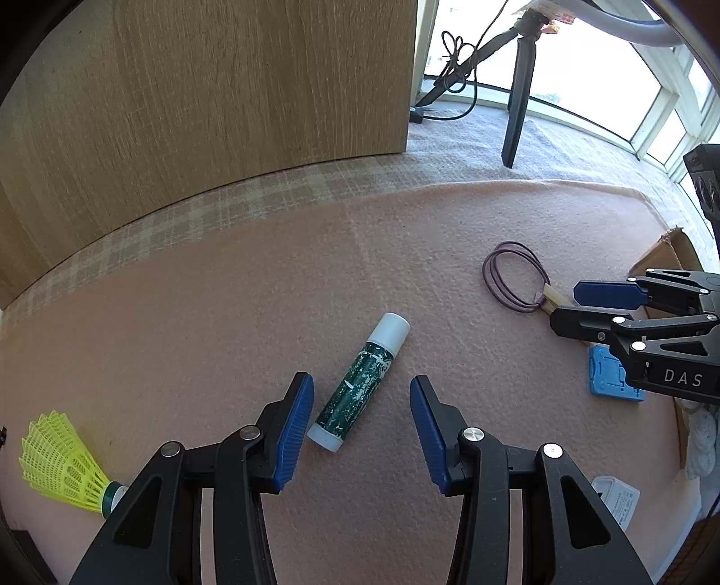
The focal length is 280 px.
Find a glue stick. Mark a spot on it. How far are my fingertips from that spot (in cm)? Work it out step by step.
Where the fingertips would meet: at (360, 378), depth ≈ 13.1 cm
Glue stick: at (360, 383), depth ≈ 11.7 cm
Forward = object depth − fingertip depth = 11.7 − 13.1 = -1.4 cm
Right of the fingertips ≈ 0.0 cm
Down from the fingertips ≈ -0.2 cm
Straight-line distance = √(forward² + right² + down²) = √((-1.4)² + 0.0² + (-0.2)²) = 1.4 cm
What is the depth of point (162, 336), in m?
0.133
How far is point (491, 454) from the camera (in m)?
0.064
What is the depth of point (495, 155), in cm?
23.5
